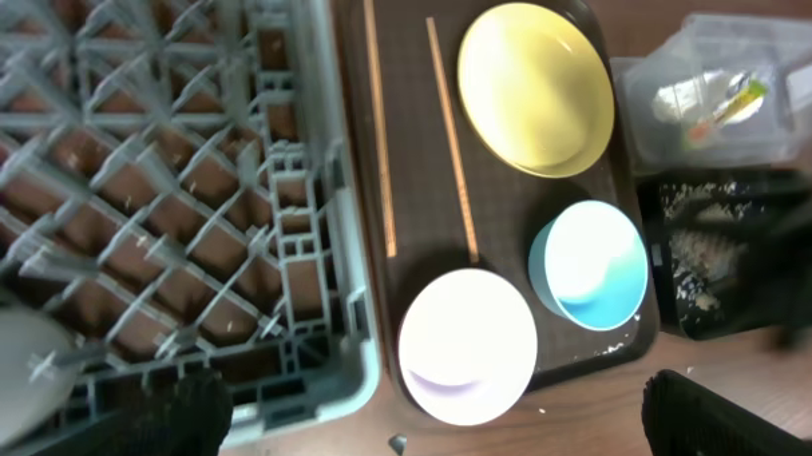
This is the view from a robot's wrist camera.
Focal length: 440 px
Does the light blue bowl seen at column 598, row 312 lie closer than 750 mm to the tips of the claw?

Yes.

